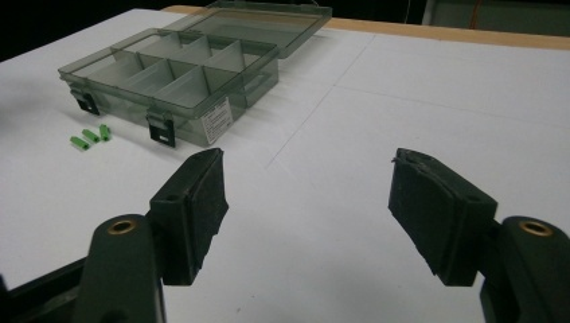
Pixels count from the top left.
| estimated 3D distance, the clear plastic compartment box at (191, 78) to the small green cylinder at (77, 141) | 12 centimetres |
